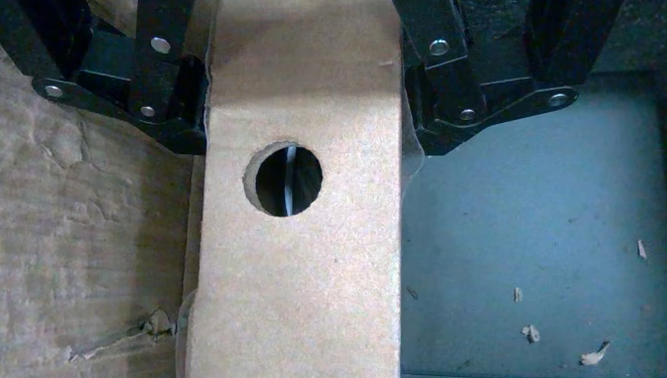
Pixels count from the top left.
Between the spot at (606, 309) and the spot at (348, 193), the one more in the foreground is the spot at (348, 193).
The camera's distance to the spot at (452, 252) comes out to 26 centimetres.
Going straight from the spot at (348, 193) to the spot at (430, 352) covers 16 centimetres.
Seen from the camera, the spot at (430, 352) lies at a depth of 24 centimetres.
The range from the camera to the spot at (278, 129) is 12 centimetres.
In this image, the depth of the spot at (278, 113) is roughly 12 centimetres.
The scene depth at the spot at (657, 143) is 25 centimetres.
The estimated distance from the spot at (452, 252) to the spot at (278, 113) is 17 centimetres.
